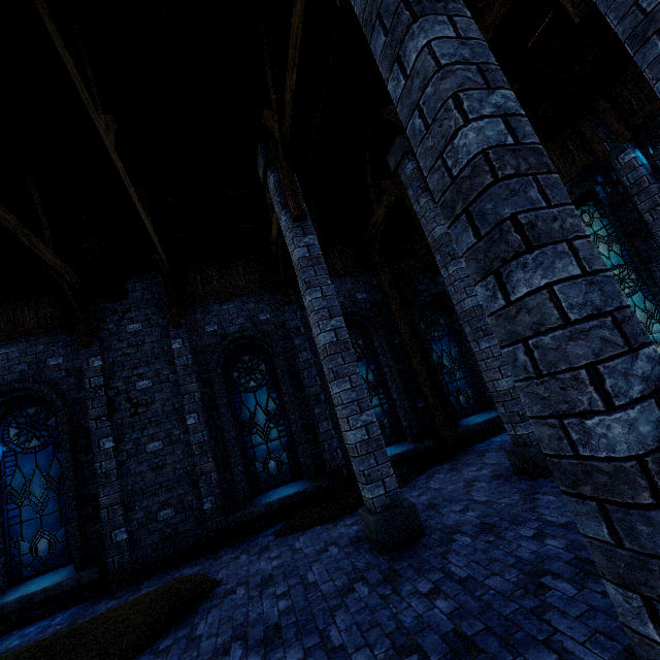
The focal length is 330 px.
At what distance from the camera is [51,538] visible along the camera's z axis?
713 cm

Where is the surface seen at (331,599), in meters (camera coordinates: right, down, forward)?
(0.02, 3.25, 3.97)

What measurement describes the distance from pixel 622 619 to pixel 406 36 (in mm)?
3443

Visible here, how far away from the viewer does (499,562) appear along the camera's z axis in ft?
12.0

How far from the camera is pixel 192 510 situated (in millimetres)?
7504

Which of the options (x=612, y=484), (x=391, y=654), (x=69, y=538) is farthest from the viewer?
(x=69, y=538)

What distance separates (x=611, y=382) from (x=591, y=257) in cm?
65

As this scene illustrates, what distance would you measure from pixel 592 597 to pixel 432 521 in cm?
269

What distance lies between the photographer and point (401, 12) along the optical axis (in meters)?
2.11

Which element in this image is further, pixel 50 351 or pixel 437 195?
pixel 50 351

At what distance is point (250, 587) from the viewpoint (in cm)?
499

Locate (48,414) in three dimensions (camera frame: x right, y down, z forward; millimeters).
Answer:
(-6643, 1987, 7801)

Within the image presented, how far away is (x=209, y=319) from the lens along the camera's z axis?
890cm

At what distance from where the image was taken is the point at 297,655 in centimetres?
321

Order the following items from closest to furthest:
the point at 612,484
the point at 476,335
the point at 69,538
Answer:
the point at 612,484 < the point at 476,335 < the point at 69,538

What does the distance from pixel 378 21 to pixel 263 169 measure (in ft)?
14.7

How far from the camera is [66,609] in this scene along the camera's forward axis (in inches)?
258

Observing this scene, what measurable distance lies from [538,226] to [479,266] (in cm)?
36

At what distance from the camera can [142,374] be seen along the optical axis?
8125 millimetres

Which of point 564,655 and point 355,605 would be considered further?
point 355,605

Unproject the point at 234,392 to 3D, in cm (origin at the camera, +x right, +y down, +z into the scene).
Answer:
(-256, 167, 885)

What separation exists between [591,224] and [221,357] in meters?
10.5

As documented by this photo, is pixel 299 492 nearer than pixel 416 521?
No
